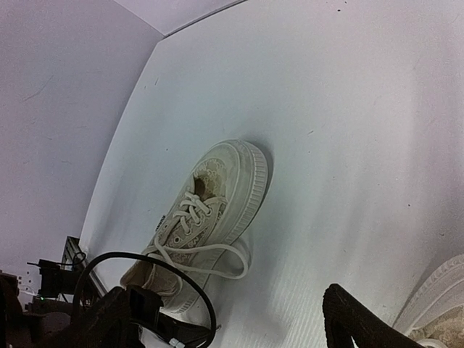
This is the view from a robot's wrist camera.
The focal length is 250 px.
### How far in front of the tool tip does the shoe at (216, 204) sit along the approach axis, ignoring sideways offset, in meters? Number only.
0.160

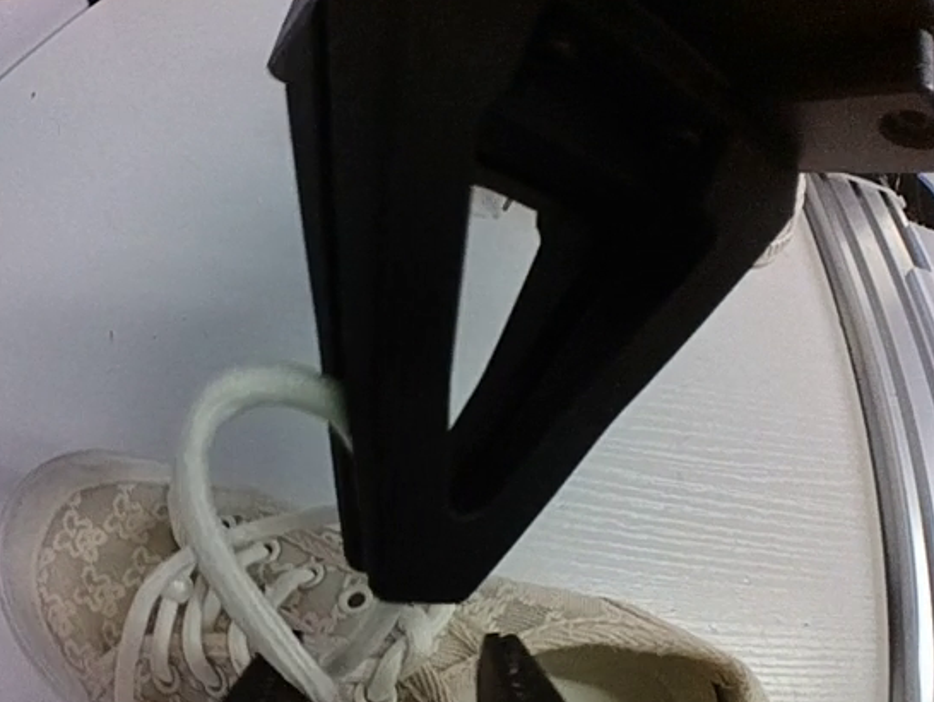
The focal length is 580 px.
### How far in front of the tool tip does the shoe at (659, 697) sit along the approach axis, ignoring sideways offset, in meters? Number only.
0.019

